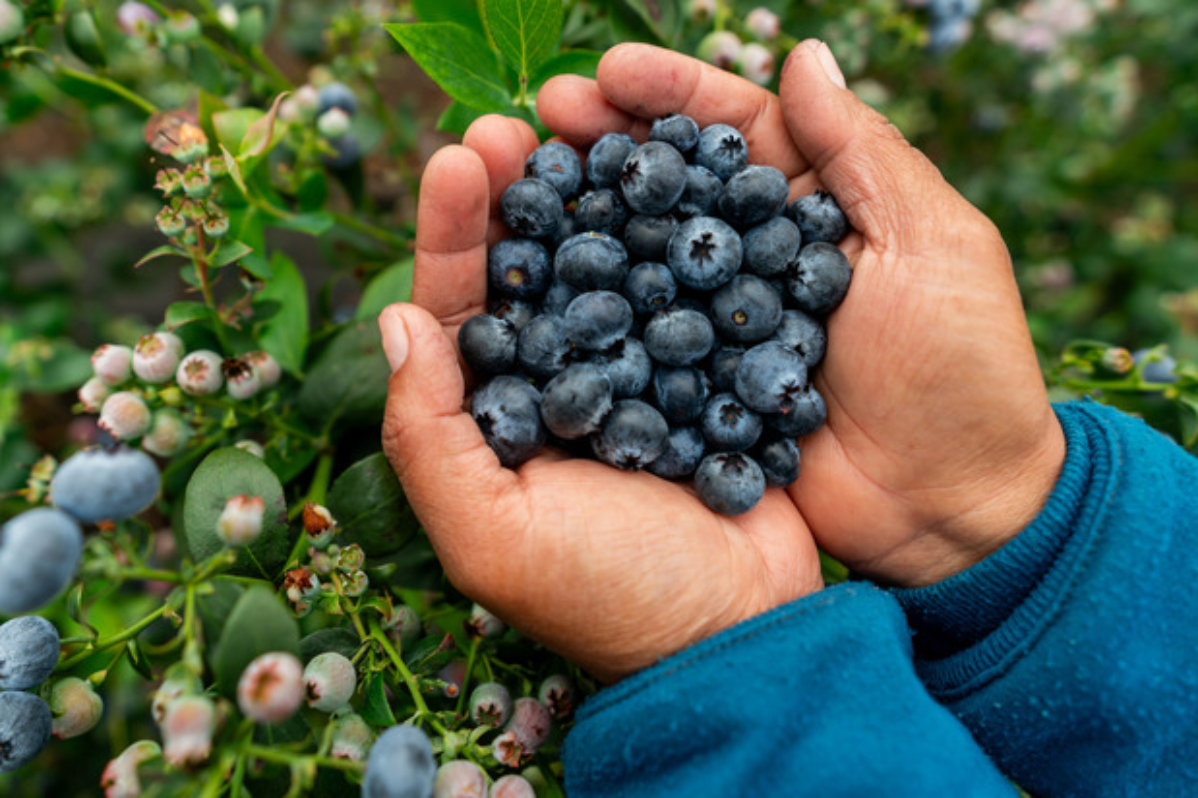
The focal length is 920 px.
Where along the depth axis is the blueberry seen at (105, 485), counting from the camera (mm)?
Roughly 142 millimeters.

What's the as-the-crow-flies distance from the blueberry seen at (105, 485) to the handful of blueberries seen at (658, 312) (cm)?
Roughly 11.4 centimeters.

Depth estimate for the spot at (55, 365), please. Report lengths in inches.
Roughly 10.6 inches.

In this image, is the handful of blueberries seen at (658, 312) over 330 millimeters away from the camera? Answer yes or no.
No.

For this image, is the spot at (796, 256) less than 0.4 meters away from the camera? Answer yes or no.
Yes.

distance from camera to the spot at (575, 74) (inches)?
Roughly 8.4 inches.

